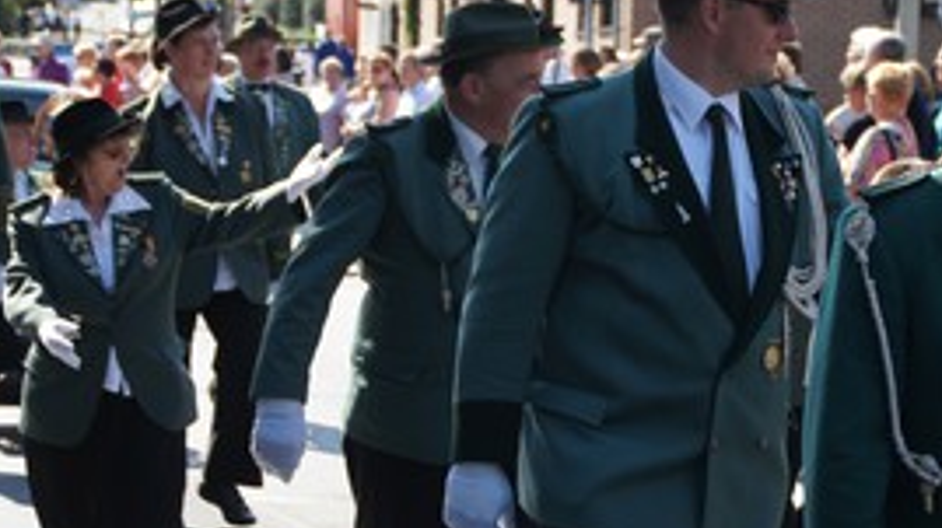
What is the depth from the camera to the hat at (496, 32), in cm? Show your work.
Opposite edges: (431, 55), (560, 30)
Physical span across the line of sight ≈ 28.2 cm
Span in pixels = √((560 - 431)² + (55 - 30)²) = 131 px
Focal length ≈ 3340 px
Depth = focal length × physical span / span in pixels = 3340 × 28.2 / 131 = 719.0 cm
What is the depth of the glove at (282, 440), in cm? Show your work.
Opposite edges: (280, 398), (280, 480)
Physical span across the line of sight ≈ 17.4 cm
Span in pixels = 480 - 398 = 82 px
Depth = focal length × physical span / span in pixels = 3340 × 17.4 / 82 = 708.7 cm
